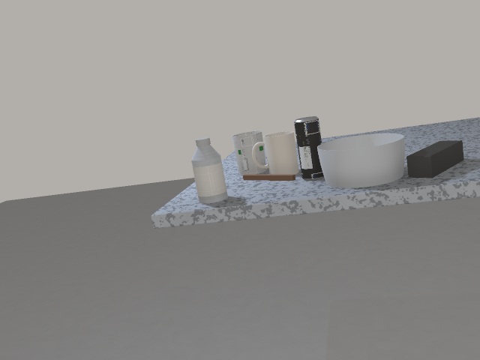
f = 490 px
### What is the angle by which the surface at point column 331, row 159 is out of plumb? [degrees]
4

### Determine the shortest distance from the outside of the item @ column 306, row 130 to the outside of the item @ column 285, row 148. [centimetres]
5.2

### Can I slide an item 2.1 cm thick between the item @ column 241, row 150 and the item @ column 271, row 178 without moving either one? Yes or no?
yes

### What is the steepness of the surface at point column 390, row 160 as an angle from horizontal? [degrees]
84

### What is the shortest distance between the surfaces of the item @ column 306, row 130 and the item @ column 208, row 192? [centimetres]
17.1

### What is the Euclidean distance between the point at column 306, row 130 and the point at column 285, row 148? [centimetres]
10.9

